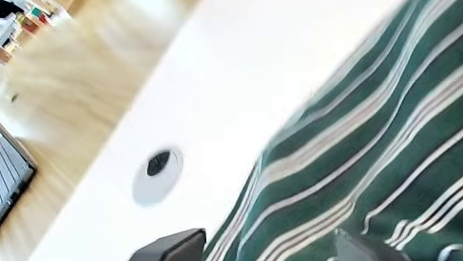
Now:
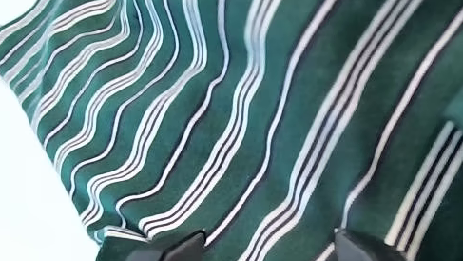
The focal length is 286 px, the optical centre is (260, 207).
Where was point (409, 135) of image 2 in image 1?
moved
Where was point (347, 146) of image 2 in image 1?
moved
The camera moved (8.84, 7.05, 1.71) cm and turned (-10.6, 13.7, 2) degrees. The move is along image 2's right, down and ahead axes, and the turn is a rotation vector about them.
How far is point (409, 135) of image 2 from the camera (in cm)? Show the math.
Match in image 1: it moved, so can't triangulate
Depth ≈ 8.3 cm
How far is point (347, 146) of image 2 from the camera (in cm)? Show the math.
Match in image 1: it moved, so can't triangulate
Depth ≈ 9.2 cm
